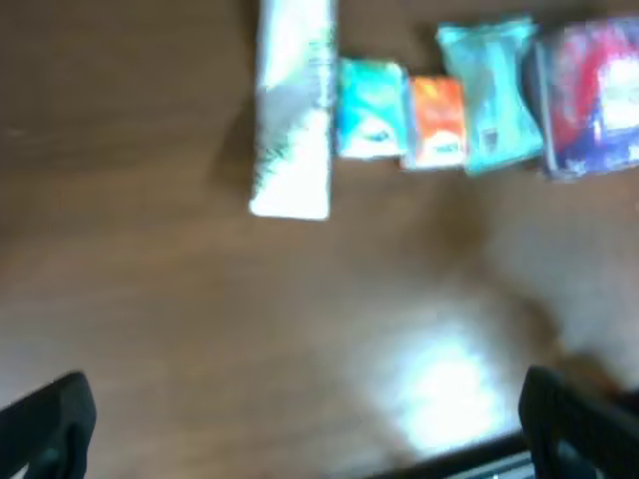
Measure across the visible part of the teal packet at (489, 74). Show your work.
Actual span ~ 12.2 cm
Edge pixels: (486, 25), (496, 167)
Apparent span = sqrt((496 - 486)**2 + (167 - 25)**2) = 142 px
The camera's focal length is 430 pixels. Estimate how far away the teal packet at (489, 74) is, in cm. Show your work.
Depth = focal length * actual span / apparent span = 430 * 12.2 / 142 = 36.9 cm
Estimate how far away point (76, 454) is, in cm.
8.8
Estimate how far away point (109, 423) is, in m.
0.341
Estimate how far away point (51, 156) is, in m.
0.318
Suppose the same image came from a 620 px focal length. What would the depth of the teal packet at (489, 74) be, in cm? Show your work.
Depth = focal length * actual span / apparent span = 620 * 12.2 / 142 = 53.3 cm
